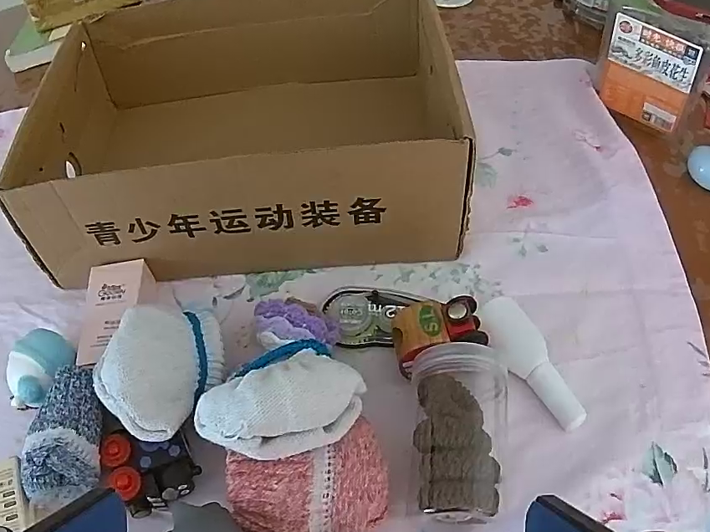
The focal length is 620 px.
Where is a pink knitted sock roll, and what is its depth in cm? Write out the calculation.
Pixel: (324, 490)
Edge pixels: (230, 510), (386, 468)
Size in the image = sqrt((386 - 230)^2 + (510 - 468)^2) = 162 px
True size ≈ 8.3 cm
Depth = focal length * true size / size in the image = 620 * 8.3 / 162 = 31.8 cm
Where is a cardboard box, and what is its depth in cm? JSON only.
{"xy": [277, 125], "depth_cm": 49.0}
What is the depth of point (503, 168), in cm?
44.5
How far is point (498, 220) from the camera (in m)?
0.420
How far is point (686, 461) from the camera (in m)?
0.320
